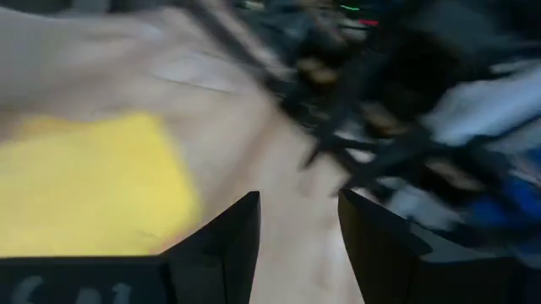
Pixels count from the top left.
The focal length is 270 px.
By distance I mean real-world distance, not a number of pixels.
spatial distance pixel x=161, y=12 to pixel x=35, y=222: 512 mm
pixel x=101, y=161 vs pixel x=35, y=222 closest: Pixel x=35, y=222
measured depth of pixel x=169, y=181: 262 mm
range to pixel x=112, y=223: 211 mm
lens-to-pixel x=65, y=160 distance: 208 mm
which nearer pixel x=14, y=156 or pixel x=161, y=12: Pixel x=14, y=156
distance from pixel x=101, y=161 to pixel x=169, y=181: 60 mm
